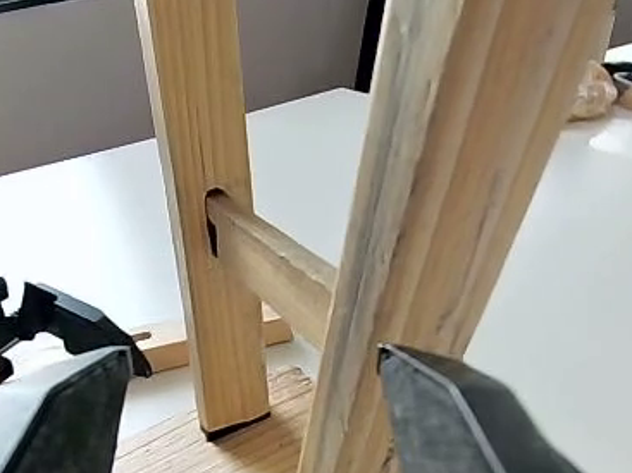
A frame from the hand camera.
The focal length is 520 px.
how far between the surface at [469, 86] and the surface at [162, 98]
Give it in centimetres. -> ~13.5 cm
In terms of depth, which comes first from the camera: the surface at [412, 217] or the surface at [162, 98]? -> The surface at [412, 217]
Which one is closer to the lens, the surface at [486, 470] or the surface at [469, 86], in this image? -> The surface at [486, 470]
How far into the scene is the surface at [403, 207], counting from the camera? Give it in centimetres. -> ~10.0 cm
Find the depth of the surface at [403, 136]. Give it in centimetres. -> ~9.7 cm
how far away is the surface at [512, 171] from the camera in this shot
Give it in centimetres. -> ~10.5 cm
